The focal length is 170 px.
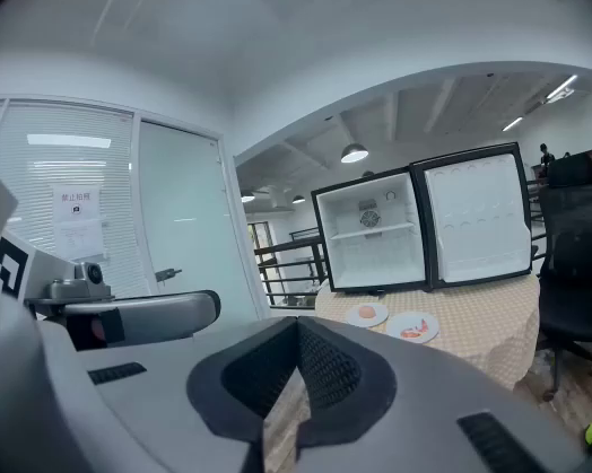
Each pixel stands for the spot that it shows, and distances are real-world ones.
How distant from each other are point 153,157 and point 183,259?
0.934 meters

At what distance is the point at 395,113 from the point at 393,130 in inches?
23.95

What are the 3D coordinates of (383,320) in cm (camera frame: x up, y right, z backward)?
(-27.5, 28.7, -49.2)

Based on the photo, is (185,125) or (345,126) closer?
(185,125)

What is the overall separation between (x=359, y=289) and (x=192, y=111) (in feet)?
7.638

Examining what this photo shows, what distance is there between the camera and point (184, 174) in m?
1.423

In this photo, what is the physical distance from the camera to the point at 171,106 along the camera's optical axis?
49.73 inches

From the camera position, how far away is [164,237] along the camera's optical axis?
1.189 meters

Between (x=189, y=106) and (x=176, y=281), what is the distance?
185.4cm

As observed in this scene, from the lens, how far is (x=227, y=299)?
162.4 cm

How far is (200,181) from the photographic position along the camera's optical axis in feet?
5.156

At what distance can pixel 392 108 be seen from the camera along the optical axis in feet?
9.284

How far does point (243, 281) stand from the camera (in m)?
1.851

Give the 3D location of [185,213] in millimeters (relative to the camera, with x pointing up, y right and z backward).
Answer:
(205, -1006, -1395)

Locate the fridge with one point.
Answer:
(370, 234)

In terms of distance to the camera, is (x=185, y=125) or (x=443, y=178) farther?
(x=185, y=125)

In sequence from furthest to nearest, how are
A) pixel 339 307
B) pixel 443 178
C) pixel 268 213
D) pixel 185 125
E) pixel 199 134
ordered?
pixel 268 213 > pixel 199 134 > pixel 185 125 > pixel 339 307 > pixel 443 178

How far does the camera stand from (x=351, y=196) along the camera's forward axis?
852 mm
